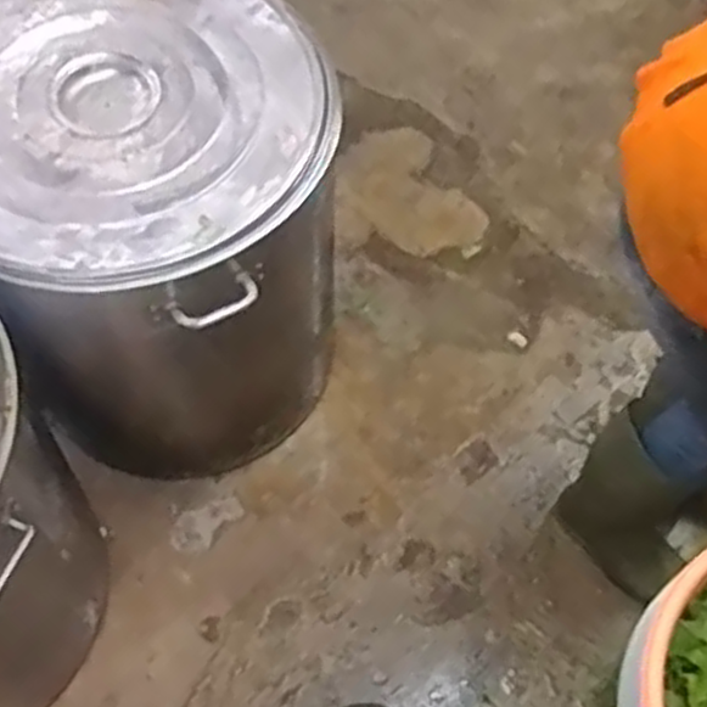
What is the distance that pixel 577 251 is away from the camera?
6.511 feet

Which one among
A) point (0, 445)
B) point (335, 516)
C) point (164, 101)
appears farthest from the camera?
point (335, 516)

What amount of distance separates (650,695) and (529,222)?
115.2cm

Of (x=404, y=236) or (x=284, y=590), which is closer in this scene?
(x=284, y=590)

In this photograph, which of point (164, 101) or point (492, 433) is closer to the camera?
point (164, 101)

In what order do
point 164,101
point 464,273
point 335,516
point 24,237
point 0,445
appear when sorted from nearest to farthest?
1. point 0,445
2. point 24,237
3. point 164,101
4. point 335,516
5. point 464,273

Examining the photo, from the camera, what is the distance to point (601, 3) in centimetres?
241.7

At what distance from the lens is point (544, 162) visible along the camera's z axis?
2171mm

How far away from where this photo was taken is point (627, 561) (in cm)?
145.9

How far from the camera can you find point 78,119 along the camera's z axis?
126.0 centimetres

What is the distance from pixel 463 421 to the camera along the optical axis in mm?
1707

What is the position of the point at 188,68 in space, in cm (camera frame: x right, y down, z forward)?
(-24.1, -41.3, 132.3)

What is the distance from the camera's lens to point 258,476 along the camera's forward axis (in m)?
1.656

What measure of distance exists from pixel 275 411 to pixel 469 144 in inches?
35.10

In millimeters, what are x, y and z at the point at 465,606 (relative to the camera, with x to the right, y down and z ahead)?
(192, 435, 1516)

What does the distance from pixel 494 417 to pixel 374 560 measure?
36.8cm

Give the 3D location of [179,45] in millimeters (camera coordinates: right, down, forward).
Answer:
(-257, -452, 1340)

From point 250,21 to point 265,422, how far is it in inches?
26.13

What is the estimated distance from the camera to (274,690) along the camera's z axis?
56.71 inches

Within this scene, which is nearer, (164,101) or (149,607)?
(164,101)

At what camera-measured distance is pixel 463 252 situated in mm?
1893

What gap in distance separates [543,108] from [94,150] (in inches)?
49.27

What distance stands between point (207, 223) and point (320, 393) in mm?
612
